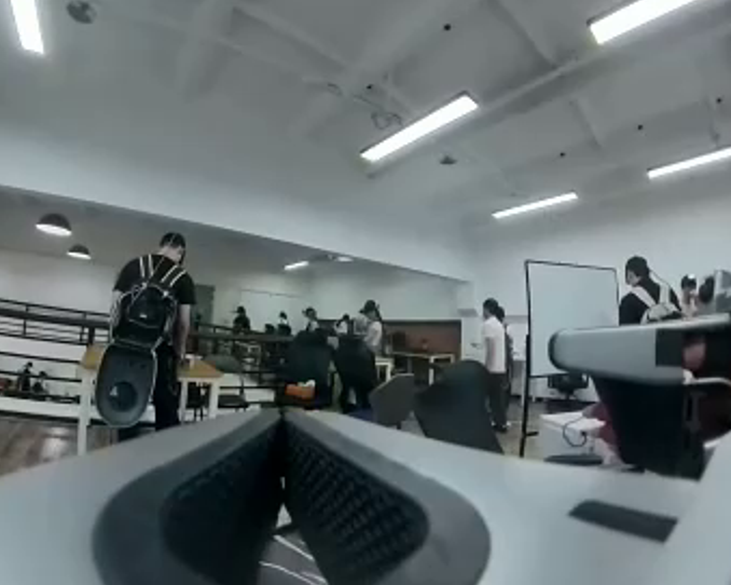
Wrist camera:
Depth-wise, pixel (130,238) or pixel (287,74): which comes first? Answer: Pixel (287,74)
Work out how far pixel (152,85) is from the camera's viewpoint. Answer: 2.61 m
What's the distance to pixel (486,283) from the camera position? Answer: 6.14 m
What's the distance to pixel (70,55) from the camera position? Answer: 1.82 m
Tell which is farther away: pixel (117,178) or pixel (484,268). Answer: Pixel (484,268)
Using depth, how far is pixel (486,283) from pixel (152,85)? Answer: 6.10 m
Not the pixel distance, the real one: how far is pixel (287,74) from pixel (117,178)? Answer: 2.08 m
